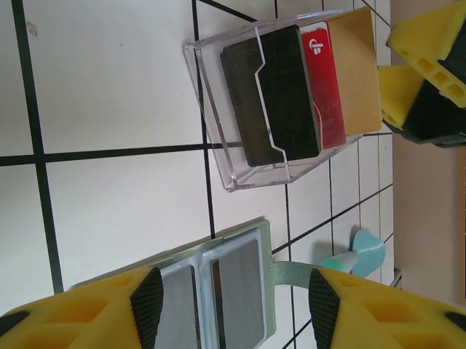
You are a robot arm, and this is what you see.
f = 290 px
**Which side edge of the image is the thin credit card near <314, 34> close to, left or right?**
right

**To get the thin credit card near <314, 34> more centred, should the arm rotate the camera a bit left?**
no

